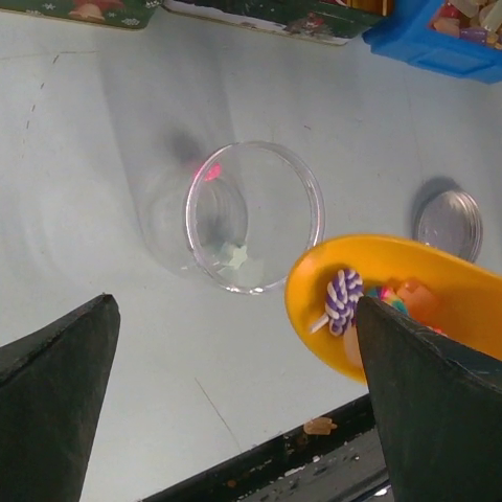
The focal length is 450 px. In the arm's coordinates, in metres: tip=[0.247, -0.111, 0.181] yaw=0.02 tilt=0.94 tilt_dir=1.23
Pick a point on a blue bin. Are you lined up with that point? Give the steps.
Blue bin: at (404, 39)
Going straight down, the gripper lands at: (123, 272)
Error right in the image: about 0.203 m
Error up in the image: about 0.174 m
Image right, in the arm's axes = (cos(yaw), sin(yaw)) = (cos(0.02), sin(0.02)) = (1.000, 0.020)
Image up, in the arm's axes = (-sin(yaw), cos(yaw)) = (-0.020, 1.000)
Move = error right * image right + error up * image up = 0.203 * (1.000, 0.020) + 0.174 * (-0.020, 1.000) = (0.200, 0.178) m
New position = tip + move = (0.247, -0.111) + (0.200, 0.178) = (0.447, 0.067) m
Length of the move = sqrt(0.200^2 + 0.178^2) = 0.268 m
Lined up (within 0.02 m)? 0.268 >= 0.02, so no
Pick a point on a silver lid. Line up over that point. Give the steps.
Silver lid: at (450, 222)
Going straight down, the gripper lands at: (123, 272)
Error right in the image: about 0.321 m
Error up in the image: about 0.039 m
Image right, in the arm's axes = (cos(yaw), sin(yaw)) = (cos(0.02), sin(0.02)) = (1.000, 0.020)
Image up, in the arm's axes = (-sin(yaw), cos(yaw)) = (-0.020, 1.000)
Move = error right * image right + error up * image up = 0.321 * (1.000, 0.020) + 0.039 * (-0.020, 1.000) = (0.320, 0.045) m
New position = tip + move = (0.247, -0.111) + (0.320, 0.045) = (0.567, -0.066) m
Length of the move = sqrt(0.320^2 + 0.045^2) = 0.323 m
Lined up before moving (within 0.02 m)? 0.323 >= 0.02, so no
